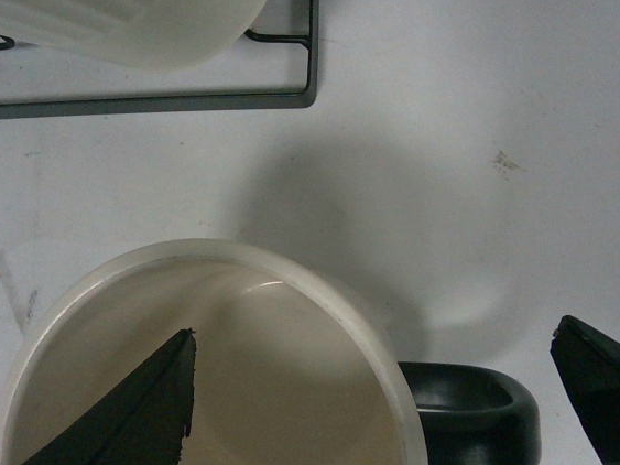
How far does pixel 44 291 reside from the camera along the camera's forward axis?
19.7 cm

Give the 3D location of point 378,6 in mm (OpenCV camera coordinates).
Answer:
(29, -96, 184)

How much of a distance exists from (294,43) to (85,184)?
11.2 cm

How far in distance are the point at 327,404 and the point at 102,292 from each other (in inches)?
3.62

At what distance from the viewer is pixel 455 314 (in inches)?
6.56

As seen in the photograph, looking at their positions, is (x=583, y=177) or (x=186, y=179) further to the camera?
(x=186, y=179)

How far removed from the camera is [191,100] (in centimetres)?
19.0

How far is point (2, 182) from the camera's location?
20.6 centimetres

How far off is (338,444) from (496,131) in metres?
0.13

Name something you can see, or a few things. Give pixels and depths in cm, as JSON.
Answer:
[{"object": "ribbed mug", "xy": [121, 8], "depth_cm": 8.6}, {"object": "rack", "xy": [188, 103], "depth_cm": 19.1}, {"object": "cup", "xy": [298, 403], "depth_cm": 16.3}]

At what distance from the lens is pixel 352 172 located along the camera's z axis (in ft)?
0.59

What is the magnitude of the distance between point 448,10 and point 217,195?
0.404ft

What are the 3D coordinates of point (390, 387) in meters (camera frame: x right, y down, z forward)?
(0.017, 0.033, 0.092)

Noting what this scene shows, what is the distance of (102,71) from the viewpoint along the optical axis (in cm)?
19.7

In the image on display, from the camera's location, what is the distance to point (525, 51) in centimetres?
17.2

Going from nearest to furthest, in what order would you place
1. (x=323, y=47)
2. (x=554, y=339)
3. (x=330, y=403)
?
(x=554, y=339) → (x=330, y=403) → (x=323, y=47)

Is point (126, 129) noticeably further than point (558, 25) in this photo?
Yes

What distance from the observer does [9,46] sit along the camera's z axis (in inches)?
7.94
